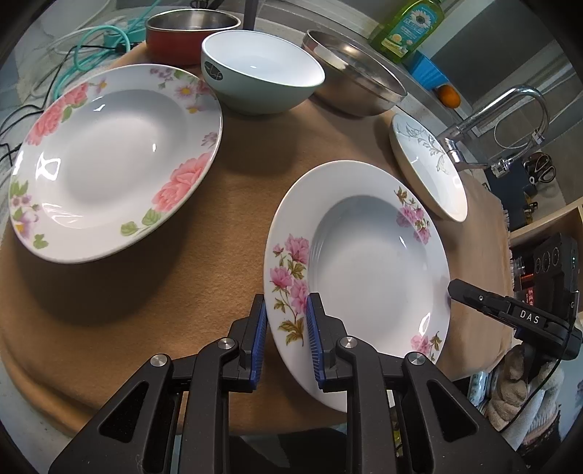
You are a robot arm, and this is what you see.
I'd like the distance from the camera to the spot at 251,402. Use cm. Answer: about 11.8 centimetres
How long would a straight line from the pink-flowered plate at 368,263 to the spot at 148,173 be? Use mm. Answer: about 183 millimetres
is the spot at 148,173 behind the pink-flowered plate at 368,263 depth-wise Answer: no
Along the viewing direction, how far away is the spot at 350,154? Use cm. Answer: about 21.8 centimetres
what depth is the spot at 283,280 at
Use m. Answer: about 0.123 metres
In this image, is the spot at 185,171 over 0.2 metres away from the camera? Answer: no
